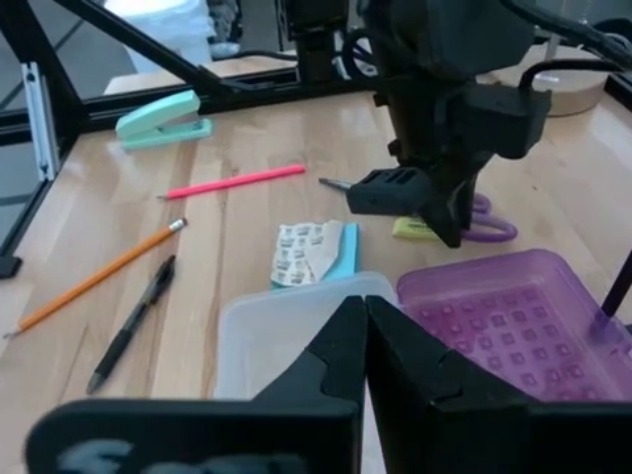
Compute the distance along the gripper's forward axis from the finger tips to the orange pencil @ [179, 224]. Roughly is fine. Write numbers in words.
thirty-two centimetres

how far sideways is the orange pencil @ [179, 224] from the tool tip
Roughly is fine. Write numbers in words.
left sixteen centimetres

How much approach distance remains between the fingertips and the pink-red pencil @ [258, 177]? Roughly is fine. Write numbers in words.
thirty-nine centimetres

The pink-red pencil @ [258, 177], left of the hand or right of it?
left

